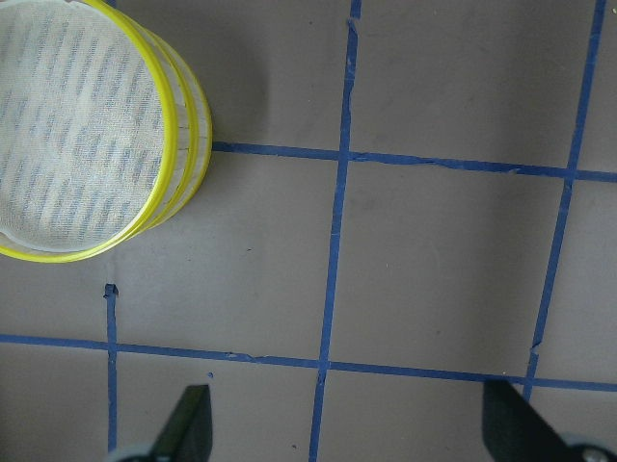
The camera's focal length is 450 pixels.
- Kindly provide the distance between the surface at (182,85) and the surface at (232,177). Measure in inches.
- approx. 4.4 inches
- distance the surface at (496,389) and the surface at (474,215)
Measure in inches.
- approx. 14.3 inches
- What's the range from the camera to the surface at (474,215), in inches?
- approx. 18.7 inches
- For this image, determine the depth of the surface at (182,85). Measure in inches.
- approx. 15.4 inches
